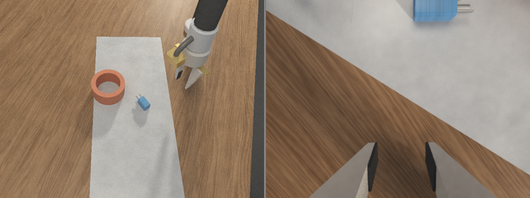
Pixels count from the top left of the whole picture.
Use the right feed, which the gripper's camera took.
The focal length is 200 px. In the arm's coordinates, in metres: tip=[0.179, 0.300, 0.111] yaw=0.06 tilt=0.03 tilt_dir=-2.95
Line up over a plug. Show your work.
Plug: at (438, 10)
Spot straight below the gripper: (403, 123)
Offset right in the image ≈ 0.031 m
Offset up in the image ≈ 0.109 m
Image right, in the arm's axes = (cos(yaw), sin(yaw)) = (cos(0.06), sin(0.06)) = (0.998, 0.060)
Image up, in the arm's axes = (-sin(yaw), cos(yaw)) = (-0.060, 0.998)
Move = offset right × image right + offset up × image up = 0.031 × (0.998, 0.060) + 0.109 × (-0.060, 0.998) = (0.024, 0.111) m
New position = tip + move = (0.179, 0.300) + (0.024, 0.111) = (0.203, 0.411) m
Length of the move = √(0.024² + 0.111²) = 0.114 m
Lined up before the move (within 0.02 m)? 0.114 ≥ 0.02, so no
